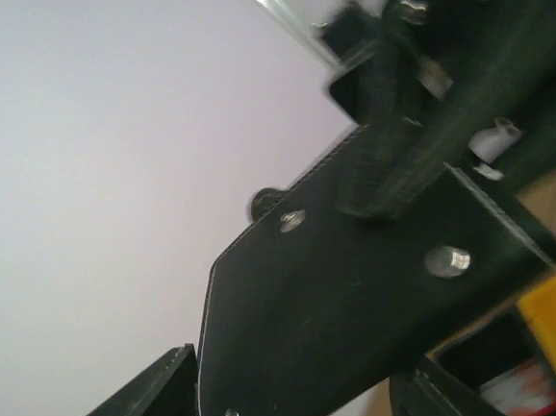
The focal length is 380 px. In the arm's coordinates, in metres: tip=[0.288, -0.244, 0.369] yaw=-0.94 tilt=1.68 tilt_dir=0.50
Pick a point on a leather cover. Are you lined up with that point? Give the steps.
Leather cover: pixel (320, 307)
Spot straight below the gripper: (295, 372)
Gap right in the image ≈ 0.015 m
Gap up in the image ≈ 0.007 m
Image right, in the arm's axes = (cos(yaw), sin(yaw)) = (cos(-0.94), sin(-0.94)) = (0.590, -0.808)
Image up, in the arm's axes = (-sin(yaw), cos(yaw)) = (0.808, 0.590)
Move = gap right · image right + gap up · image up = 0.015 · (0.590, -0.808) + 0.007 · (0.808, 0.590) = (0.015, -0.008) m
Goal = tip + move = (0.288, -0.244) + (0.015, -0.008) = (0.303, -0.252) m
Length of the move = √(0.015² + (-0.008)²) = 0.017 m
Lined up (within 0.02 m)? 0.017 < 0.02, so yes
